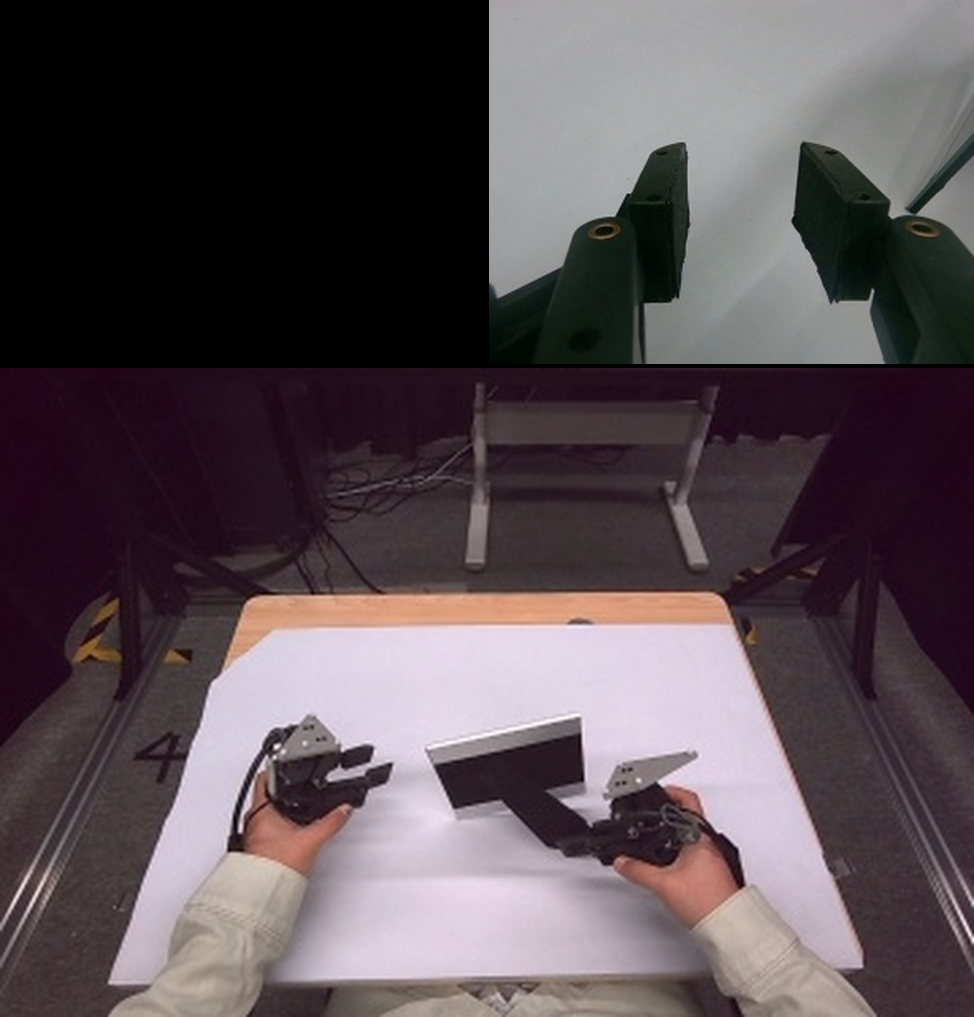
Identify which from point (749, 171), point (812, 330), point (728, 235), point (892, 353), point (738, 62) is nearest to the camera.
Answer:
point (892, 353)

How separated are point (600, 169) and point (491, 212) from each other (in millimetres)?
52

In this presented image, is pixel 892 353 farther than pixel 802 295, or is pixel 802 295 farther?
pixel 802 295

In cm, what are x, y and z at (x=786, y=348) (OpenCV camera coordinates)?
(2.1, 6.4, 13.6)

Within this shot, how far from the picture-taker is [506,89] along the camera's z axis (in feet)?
0.68

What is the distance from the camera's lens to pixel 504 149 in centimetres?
18.0

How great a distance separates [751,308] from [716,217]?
0.146 ft

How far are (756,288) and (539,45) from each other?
0.21m

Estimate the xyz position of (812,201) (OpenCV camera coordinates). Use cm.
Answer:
(2.2, 0.5, 9.8)

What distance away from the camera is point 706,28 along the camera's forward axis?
0.26 m

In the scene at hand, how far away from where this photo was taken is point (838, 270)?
3.27 inches

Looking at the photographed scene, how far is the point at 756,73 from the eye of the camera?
23.7cm

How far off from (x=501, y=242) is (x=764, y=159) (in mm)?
130

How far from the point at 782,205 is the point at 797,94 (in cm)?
8.5

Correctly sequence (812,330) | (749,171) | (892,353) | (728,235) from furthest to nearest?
(749,171) > (728,235) > (812,330) > (892,353)

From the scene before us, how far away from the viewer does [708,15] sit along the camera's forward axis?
275 millimetres

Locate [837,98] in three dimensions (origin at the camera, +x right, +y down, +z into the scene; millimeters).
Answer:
(67, -53, 230)

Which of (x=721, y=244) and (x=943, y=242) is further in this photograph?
(x=721, y=244)

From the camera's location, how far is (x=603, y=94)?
0.693ft

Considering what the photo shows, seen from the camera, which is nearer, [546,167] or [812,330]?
[812,330]

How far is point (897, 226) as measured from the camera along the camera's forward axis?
7.6cm

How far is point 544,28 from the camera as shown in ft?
0.81

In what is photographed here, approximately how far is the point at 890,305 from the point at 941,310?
0.02 meters
